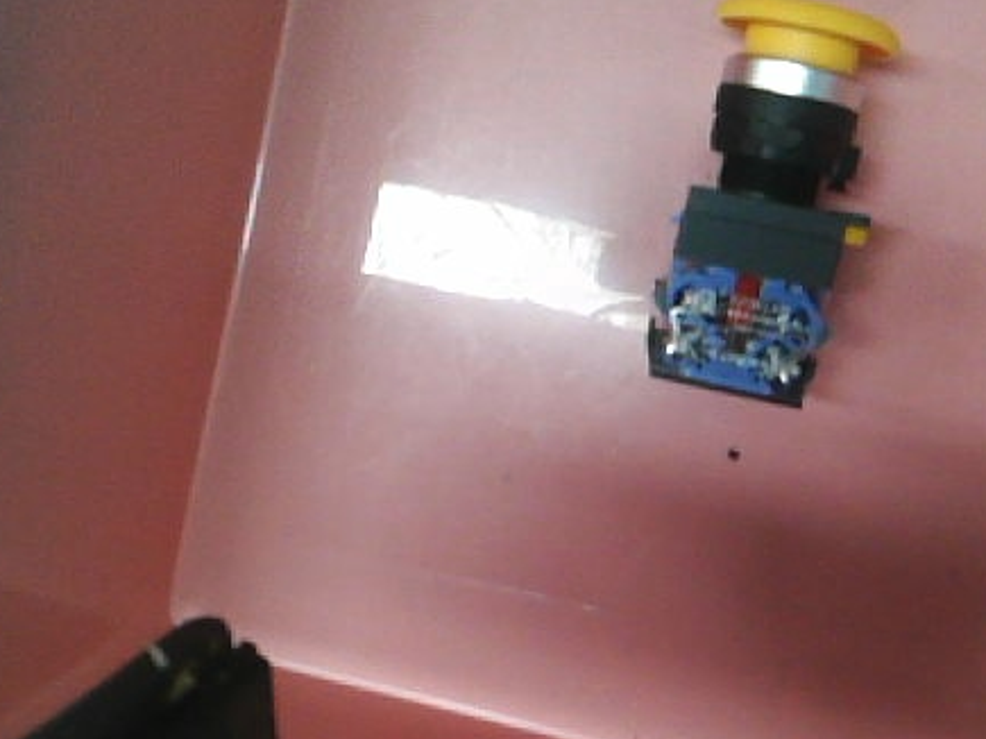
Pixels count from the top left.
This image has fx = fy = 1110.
how far in front of the tool tip is the large salmon-pink plastic bin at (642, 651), along the approach
Answer in centimeters. -> Approximately 12.4 cm.
how far in front of the tool tip is the yellow cap at (796, 28), along the approach
Answer in centimeters. -> Approximately 12.8 cm.
Does the yellow cap at (796, 28) lie left or right of the jaws? -> Right.
How far laterally do the gripper fingers have to travel to be aligned with the large salmon-pink plastic bin? Answer in centimeters. -> Right by 0.3 cm.
